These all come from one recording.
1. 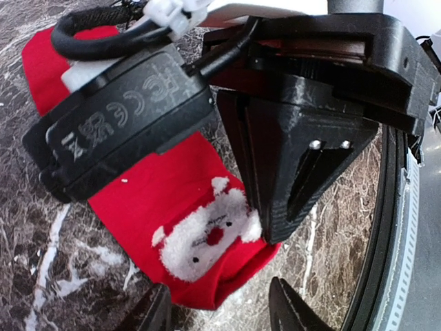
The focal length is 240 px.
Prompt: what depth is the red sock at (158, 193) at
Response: 127 millimetres

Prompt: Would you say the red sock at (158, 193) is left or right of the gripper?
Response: left

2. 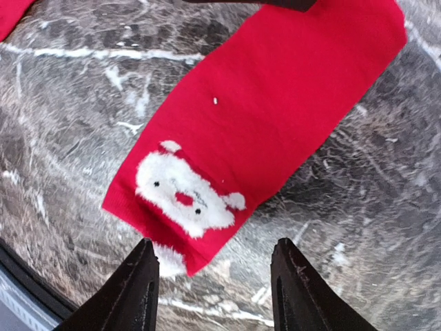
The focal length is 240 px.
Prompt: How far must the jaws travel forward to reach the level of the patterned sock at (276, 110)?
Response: 68 millimetres

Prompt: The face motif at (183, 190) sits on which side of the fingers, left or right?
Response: left

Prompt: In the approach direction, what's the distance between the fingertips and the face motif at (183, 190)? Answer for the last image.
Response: 53 millimetres

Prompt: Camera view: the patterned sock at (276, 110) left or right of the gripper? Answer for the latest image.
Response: right

